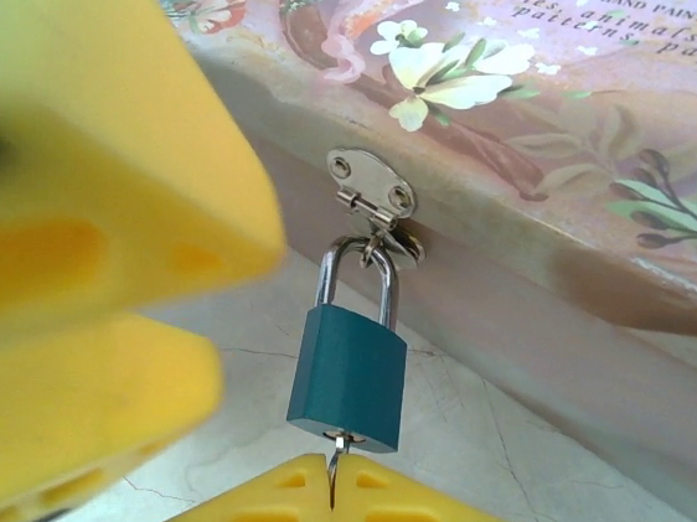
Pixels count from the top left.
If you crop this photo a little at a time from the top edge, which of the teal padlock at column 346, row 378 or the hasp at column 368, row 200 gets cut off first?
The hasp.

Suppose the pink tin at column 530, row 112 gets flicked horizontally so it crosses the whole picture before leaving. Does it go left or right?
Left.

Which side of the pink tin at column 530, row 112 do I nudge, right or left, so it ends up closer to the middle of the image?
Right.

